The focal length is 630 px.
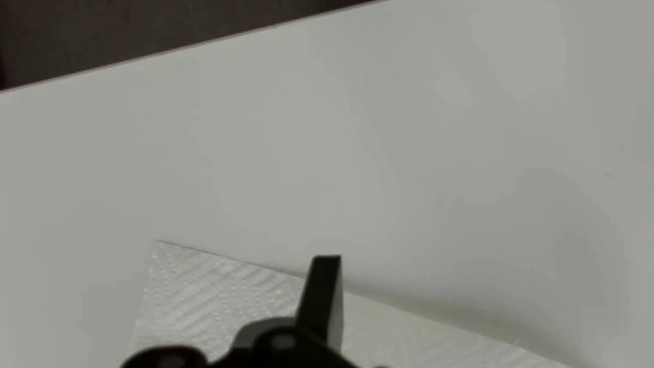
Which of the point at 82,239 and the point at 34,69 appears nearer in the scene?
the point at 82,239

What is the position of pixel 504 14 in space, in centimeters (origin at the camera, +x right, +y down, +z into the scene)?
(9.7, -9.3, 33.9)

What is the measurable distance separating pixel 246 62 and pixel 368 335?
0.167 m

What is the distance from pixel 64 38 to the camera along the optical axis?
124.6cm

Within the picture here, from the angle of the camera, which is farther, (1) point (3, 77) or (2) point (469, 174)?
(1) point (3, 77)

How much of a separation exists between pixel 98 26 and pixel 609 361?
1.149 m

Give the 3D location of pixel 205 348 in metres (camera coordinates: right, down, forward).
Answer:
(-0.067, 0.092, 0.356)

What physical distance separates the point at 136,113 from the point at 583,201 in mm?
253

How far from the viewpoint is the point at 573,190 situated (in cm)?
32.4

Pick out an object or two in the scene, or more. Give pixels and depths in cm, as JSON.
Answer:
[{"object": "white round-cornered table", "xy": [442, 108], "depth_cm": 34.1}]

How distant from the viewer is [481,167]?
33.4 centimetres

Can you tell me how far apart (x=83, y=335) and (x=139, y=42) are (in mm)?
939

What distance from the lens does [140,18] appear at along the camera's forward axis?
122.0 cm

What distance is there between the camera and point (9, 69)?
1.264 meters

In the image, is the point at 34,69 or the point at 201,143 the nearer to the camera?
the point at 201,143

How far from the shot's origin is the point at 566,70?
32.9cm

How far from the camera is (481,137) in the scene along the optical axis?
335 mm

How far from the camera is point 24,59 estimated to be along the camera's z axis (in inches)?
49.58
